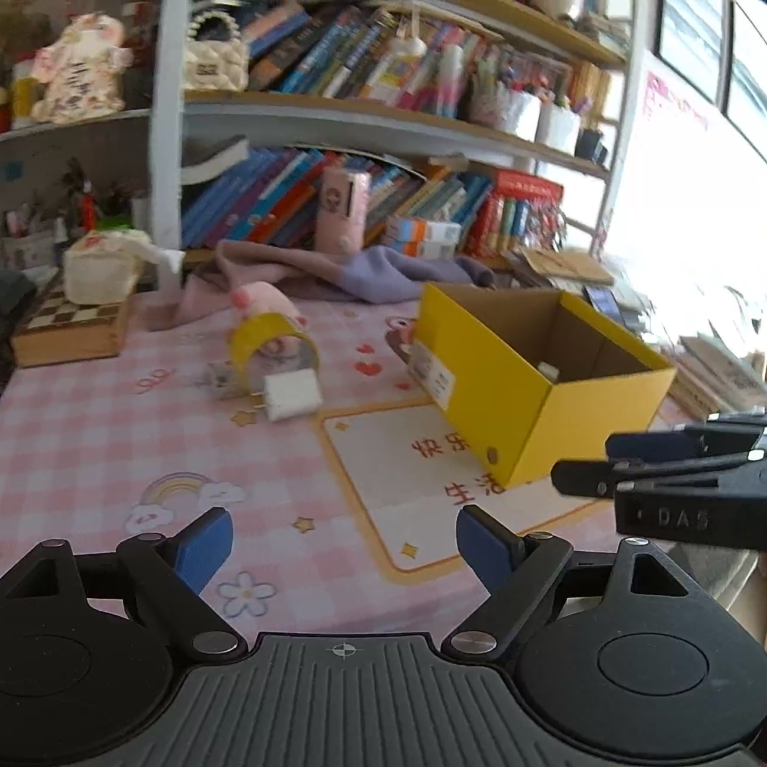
Q1. Would the horizontal pixel coordinate of the centre be larger than that of the wooden chessboard case at x=61, y=331?
A1. yes

Q2. If the camera swivels sideways, in which direction, left or right, is the pink plush toy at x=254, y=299 lost before it is ever centred?
A2. right

Q3. Suppose someone pokes the pink plush toy so it slides right in the picture; does it go away from the centre or toward the centre of the frame?
A3. toward the centre

